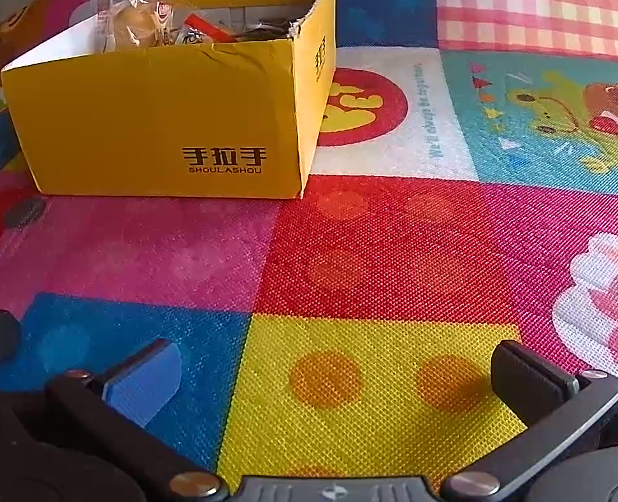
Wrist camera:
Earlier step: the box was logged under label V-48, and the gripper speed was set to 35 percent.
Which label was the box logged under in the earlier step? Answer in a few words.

Label V-48

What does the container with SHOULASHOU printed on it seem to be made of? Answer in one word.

Cardboard

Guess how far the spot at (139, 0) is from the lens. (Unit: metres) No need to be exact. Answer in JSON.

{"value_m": 0.29}

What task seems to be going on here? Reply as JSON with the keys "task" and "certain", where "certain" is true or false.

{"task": "possibly picking items from a box or putting items into it", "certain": false}

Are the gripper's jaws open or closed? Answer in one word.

Open

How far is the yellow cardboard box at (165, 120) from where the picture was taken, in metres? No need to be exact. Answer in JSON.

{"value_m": 0.21}

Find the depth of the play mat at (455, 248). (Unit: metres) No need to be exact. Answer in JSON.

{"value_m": 0.20}

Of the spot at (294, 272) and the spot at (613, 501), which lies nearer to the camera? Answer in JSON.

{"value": "spot at (613, 501)"}

